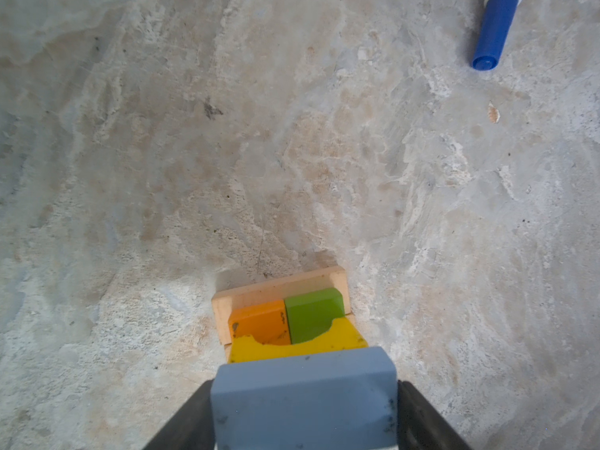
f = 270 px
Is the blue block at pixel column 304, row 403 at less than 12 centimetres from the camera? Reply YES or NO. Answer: YES
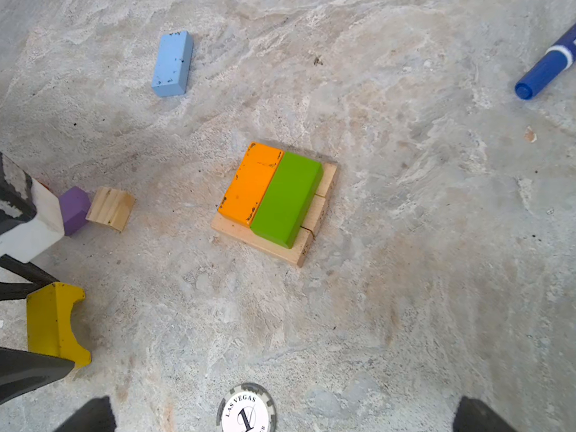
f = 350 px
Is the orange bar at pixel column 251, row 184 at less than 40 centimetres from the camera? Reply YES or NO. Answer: YES
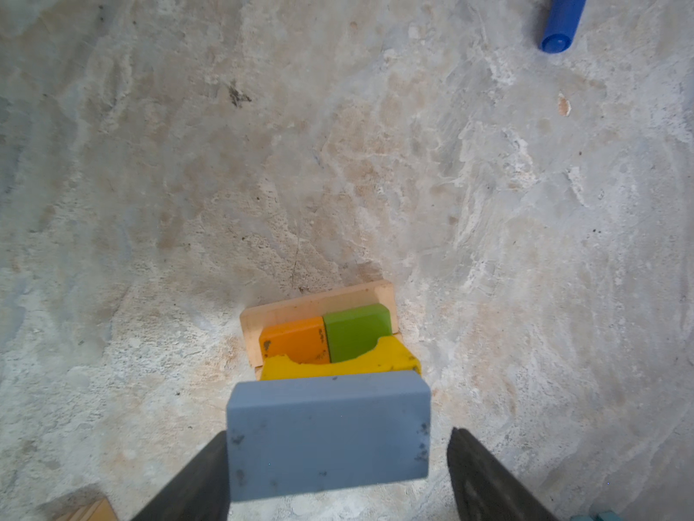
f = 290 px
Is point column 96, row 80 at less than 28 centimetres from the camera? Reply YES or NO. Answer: YES
